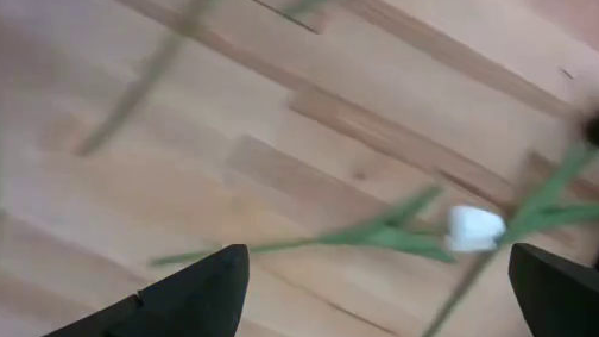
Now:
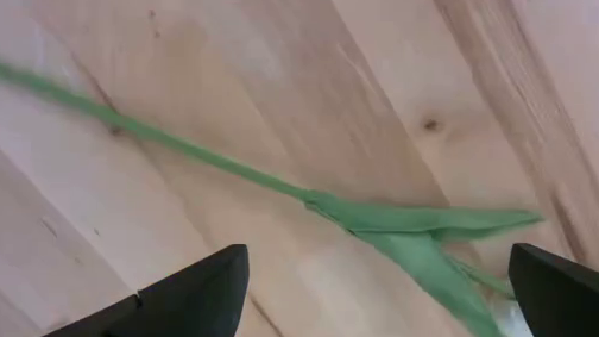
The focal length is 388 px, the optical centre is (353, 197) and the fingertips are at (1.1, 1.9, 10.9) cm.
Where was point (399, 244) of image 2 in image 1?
[381, 236]
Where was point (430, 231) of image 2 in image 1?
[389, 223]
